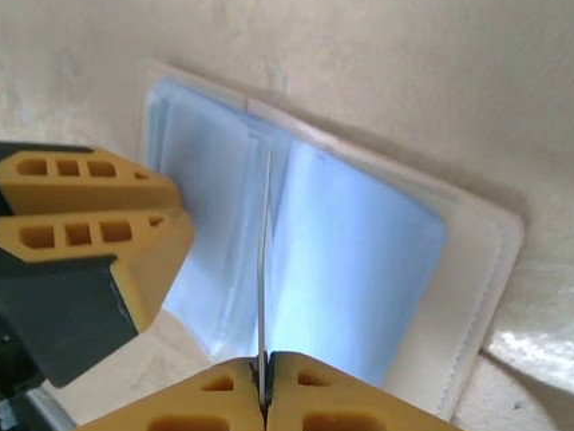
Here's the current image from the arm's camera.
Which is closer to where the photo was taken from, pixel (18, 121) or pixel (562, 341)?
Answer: pixel (562, 341)
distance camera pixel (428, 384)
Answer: about 161mm
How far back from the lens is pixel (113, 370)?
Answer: about 312mm
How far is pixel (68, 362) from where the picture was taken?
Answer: about 171mm
